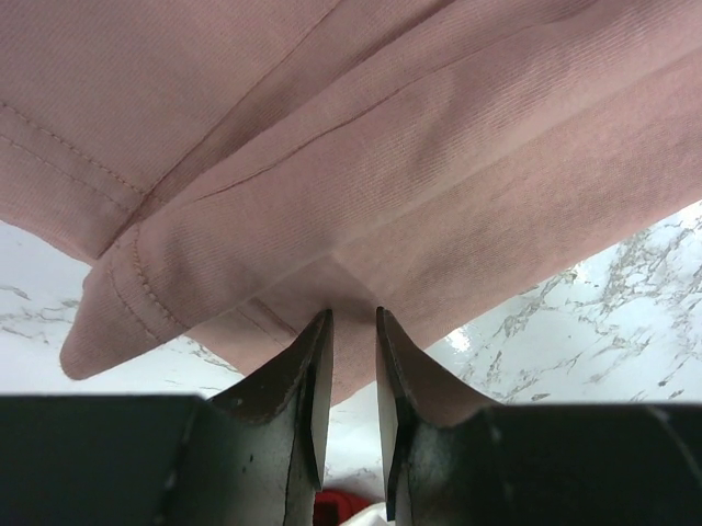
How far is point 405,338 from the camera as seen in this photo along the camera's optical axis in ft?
0.371

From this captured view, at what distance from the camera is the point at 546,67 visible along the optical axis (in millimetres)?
81

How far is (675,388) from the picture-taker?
256 mm

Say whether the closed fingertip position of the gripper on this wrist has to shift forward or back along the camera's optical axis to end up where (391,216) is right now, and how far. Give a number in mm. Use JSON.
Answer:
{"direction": "back", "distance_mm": 58}

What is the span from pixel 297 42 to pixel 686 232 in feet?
0.532

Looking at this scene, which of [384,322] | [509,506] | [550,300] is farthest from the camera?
[550,300]

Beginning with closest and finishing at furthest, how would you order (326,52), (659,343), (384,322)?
(326,52)
(384,322)
(659,343)

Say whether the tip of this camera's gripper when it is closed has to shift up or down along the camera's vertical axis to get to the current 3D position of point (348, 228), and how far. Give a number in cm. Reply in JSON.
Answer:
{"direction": "up", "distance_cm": 2.6}

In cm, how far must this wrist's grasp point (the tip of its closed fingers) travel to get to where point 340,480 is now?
14.1

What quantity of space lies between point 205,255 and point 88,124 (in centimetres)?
4.3

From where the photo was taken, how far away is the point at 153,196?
0.105 m

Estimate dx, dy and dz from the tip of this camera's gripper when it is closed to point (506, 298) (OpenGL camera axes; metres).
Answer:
(0.056, 0.006, -0.006)

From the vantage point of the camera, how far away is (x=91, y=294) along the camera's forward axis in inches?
3.67

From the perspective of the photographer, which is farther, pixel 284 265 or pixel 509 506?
pixel 284 265

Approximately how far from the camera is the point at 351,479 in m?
0.245

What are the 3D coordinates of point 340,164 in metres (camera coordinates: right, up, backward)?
(-0.003, 0.020, -0.086)

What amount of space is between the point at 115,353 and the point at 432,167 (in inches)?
3.12

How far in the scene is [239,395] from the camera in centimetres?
7.7

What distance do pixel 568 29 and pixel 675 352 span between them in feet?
0.702

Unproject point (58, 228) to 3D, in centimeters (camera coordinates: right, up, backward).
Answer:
(-7.6, 0.9, -10.8)

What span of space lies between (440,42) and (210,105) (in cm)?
5.3

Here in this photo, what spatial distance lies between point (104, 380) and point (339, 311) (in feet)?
0.293

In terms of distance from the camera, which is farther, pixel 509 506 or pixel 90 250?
pixel 90 250

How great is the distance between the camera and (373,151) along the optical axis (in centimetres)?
8.4

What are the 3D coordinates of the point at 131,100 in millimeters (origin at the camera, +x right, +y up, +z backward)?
(-51, 37, -96)

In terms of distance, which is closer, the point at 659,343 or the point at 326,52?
the point at 326,52

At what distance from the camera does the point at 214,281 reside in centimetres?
9.3
